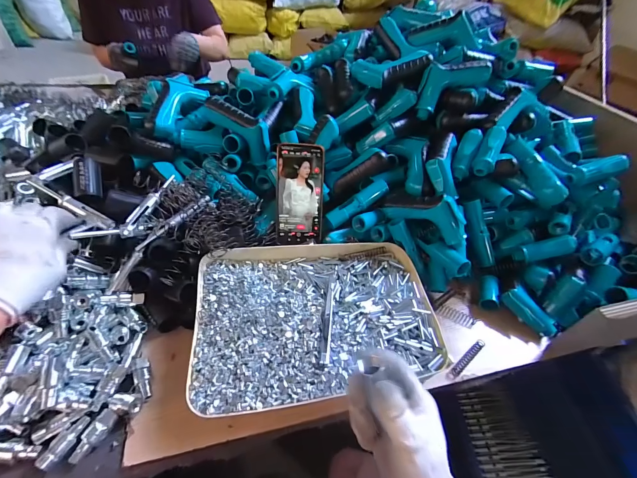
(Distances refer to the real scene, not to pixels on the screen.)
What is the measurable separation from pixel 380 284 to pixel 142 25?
1.379m

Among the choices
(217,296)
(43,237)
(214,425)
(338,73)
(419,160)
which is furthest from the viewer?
(338,73)

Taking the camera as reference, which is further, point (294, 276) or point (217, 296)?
point (294, 276)

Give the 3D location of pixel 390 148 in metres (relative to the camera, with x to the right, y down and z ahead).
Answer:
(0.138, -0.174, 0.574)

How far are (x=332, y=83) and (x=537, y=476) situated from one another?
81.9 cm

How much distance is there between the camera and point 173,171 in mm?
523

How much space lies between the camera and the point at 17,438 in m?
0.328

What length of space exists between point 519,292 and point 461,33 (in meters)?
0.499

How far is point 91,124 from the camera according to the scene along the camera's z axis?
535mm

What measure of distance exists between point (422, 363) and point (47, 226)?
0.472 meters

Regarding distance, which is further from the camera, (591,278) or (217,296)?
(591,278)

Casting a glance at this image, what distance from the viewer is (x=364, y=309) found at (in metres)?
0.437

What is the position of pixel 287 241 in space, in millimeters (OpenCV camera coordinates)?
(-51, 5, 503)

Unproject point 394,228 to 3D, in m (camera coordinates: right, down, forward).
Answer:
(0.126, -0.018, 0.499)

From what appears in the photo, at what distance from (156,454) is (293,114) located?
584 mm

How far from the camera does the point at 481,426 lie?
601 millimetres

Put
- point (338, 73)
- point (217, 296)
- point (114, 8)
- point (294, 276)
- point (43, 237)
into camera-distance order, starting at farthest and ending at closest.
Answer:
1. point (114, 8)
2. point (338, 73)
3. point (294, 276)
4. point (217, 296)
5. point (43, 237)

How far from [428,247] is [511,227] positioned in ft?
0.542

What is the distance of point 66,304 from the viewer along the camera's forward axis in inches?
15.44

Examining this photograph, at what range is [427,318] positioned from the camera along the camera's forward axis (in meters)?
0.427

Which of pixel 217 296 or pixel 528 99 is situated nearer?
pixel 217 296

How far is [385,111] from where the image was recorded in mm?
548

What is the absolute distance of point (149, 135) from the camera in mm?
504
